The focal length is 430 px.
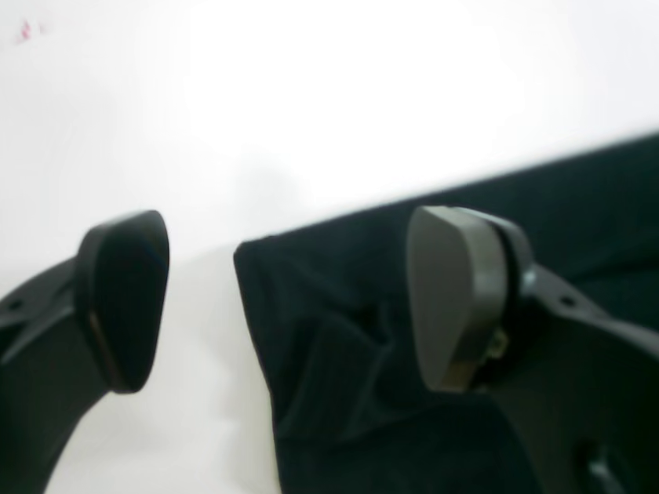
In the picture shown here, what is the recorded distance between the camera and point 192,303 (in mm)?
227

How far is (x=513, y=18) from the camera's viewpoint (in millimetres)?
190

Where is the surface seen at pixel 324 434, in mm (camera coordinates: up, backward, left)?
(-94, -210, 3)

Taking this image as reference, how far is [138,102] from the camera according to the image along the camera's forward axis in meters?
0.230

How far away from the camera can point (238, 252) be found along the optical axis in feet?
0.716

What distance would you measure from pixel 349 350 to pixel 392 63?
0.445 ft

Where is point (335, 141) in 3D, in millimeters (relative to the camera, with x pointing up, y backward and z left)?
(51, -209, -2)

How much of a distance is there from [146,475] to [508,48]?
287 millimetres

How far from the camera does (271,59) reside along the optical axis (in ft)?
0.700

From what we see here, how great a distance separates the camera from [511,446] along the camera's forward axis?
0.625 feet

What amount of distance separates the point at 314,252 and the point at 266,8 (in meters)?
0.123

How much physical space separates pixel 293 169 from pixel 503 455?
16.4 cm

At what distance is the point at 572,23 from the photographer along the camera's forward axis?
18.5cm

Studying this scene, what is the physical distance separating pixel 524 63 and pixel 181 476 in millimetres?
268

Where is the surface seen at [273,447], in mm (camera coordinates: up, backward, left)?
(-106, -219, 30)

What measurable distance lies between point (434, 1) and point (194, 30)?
0.392 feet

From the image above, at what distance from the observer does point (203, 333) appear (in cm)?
22.6

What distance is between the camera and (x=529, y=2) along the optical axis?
188 mm
